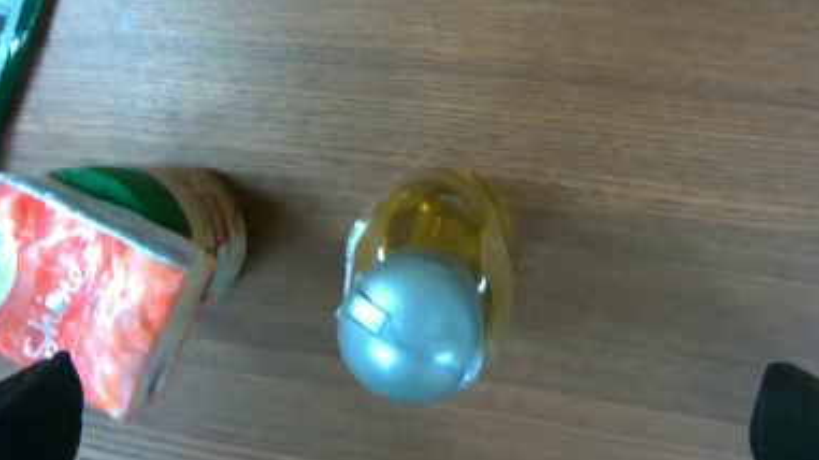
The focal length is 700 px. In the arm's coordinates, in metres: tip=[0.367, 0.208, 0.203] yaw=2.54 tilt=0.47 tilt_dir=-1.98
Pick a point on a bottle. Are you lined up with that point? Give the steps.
Bottle: pixel (430, 246)
Spot straight below the gripper: (440, 318)
Error right in the picture ≈ -0.003 m
Error up in the picture ≈ 0.012 m
Picture right, in the arm's axes = (cos(yaw), sin(yaw)) = (cos(2.54), sin(2.54)) = (-0.824, 0.566)
Picture up, in the arm's axes = (-sin(yaw), cos(yaw)) = (-0.566, -0.824)
Move = error right × picture right + error up × picture up = -0.003 × (-0.824, 0.566) + 0.012 × (-0.566, -0.824) = (-0.004, -0.012) m
Goal = tip + move = (0.367, 0.208) + (-0.004, -0.012) = (0.363, 0.196) m
Distance to move = √((-0.004)² + (-0.012)²) = 0.013 m
Lined up (within 0.02 m)? 0.013 < 0.02, so yes
